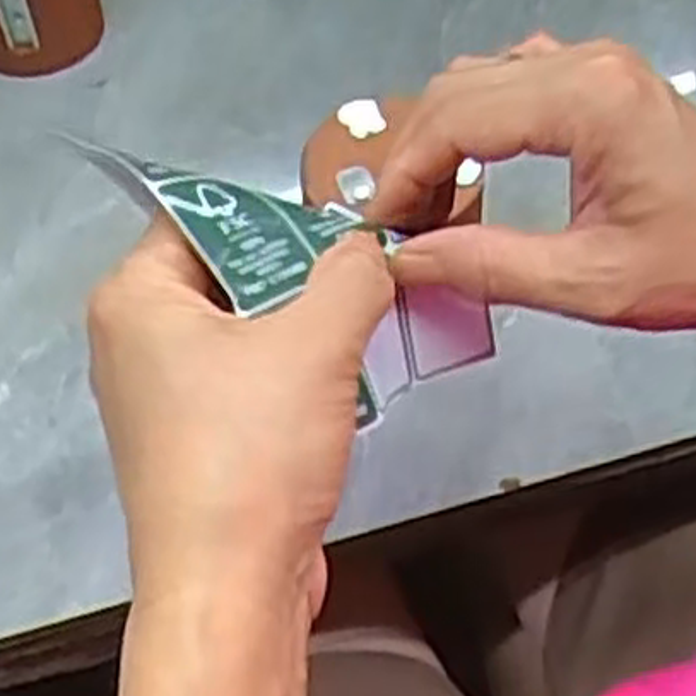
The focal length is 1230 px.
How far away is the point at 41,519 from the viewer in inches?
21.45

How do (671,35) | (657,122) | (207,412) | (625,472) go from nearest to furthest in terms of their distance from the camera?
(207,412) < (657,122) < (625,472) < (671,35)

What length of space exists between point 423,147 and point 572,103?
4.6cm

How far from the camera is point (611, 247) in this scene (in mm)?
344

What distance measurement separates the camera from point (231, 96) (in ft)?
2.28

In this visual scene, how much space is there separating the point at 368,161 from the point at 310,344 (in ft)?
0.77

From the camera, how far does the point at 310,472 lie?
0.985 ft

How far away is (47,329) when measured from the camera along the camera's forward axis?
59.5 centimetres

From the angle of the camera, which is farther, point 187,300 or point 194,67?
point 194,67

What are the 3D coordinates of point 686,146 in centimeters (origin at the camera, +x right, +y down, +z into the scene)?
(9.3, -5.6, 33.8)

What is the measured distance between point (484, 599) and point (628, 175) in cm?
45.6

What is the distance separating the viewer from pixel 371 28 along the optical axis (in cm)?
72.7

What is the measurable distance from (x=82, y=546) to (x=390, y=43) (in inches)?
14.17

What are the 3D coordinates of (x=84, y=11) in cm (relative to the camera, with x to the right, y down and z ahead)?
(-14.6, -18.7, 67.4)

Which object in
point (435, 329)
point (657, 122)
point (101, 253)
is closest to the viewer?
point (657, 122)

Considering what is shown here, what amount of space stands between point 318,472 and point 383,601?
14.86 inches

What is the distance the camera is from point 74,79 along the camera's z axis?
27.44 inches

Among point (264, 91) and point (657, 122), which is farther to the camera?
point (264, 91)

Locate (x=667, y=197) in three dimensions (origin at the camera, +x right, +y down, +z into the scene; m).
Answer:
(0.087, -0.041, 0.335)

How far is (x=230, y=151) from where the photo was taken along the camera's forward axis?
2.313ft

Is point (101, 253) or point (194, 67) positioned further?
point (194, 67)

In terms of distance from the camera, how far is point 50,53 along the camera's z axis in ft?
2.26

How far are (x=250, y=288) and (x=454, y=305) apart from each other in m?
0.08
